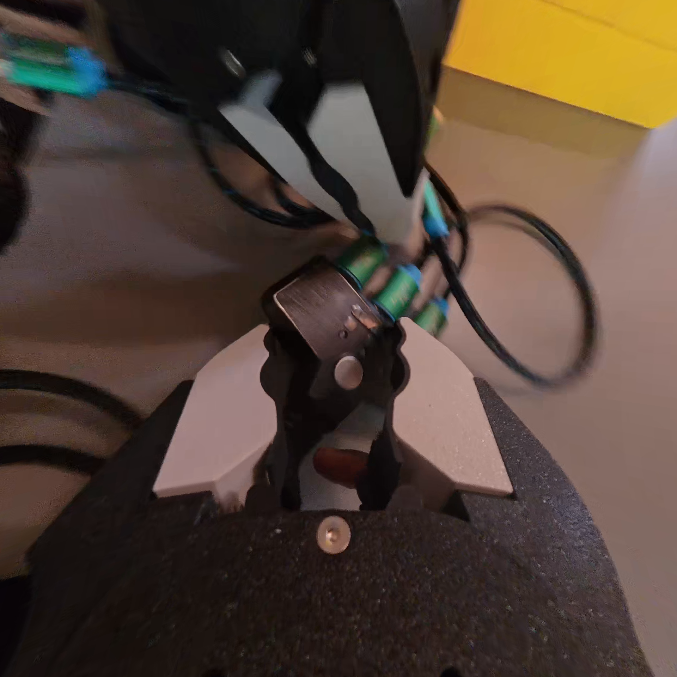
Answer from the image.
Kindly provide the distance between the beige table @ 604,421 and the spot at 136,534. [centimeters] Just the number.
26.1
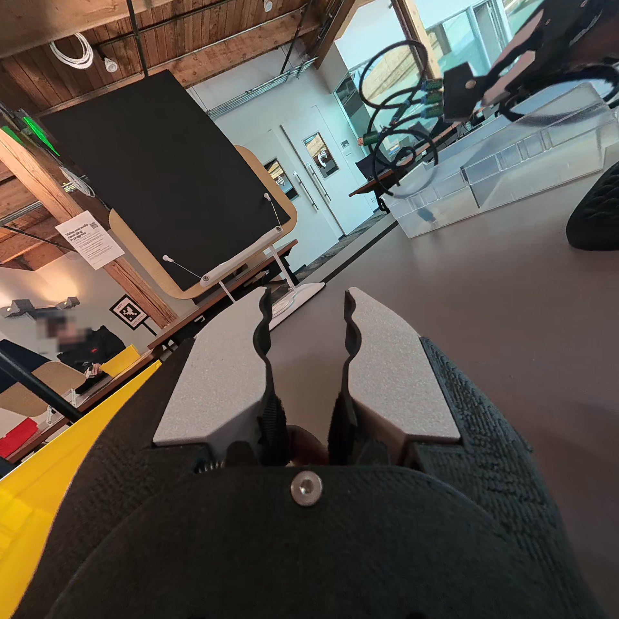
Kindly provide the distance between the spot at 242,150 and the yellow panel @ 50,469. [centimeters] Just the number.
64.8
